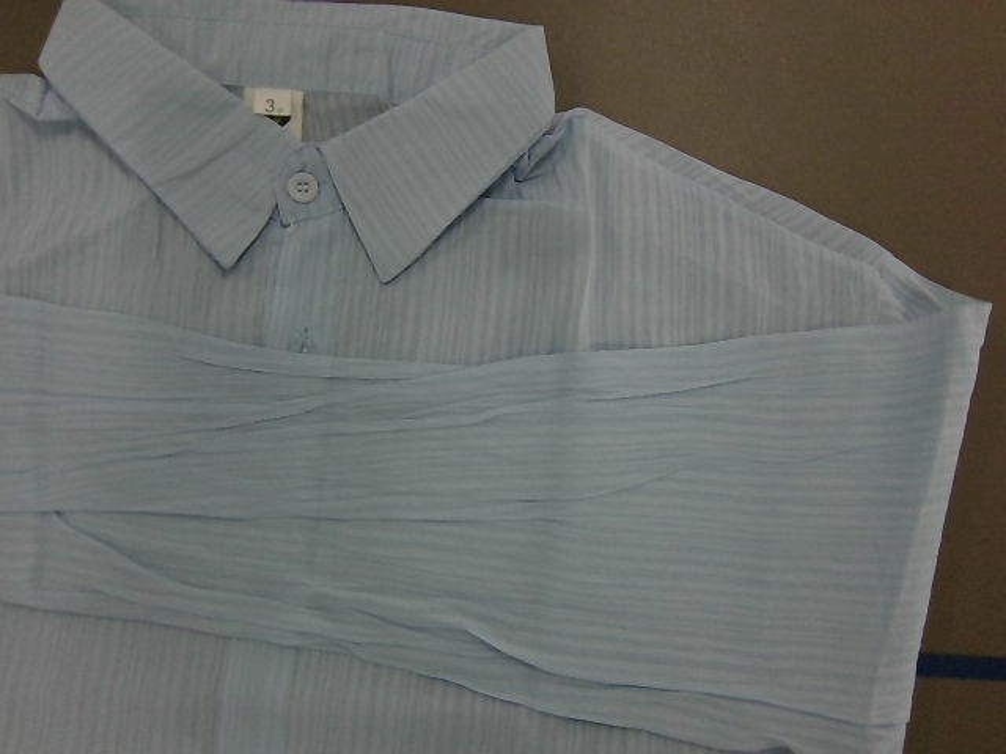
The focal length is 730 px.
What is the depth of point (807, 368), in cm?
30.4
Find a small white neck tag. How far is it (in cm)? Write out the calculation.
Location: (280, 106)
Edge pixels: (255, 112), (302, 114)
Size in pixels = sqrt((302 - 255)^2 + (114 - 112)^2) = 47 px
Physical size: about 2.0 cm
Distance = focal length * physical size / size in pixels = 730 * 2.0 / 47 = 31.1 cm
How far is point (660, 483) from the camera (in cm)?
30.0
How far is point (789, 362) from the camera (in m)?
0.304
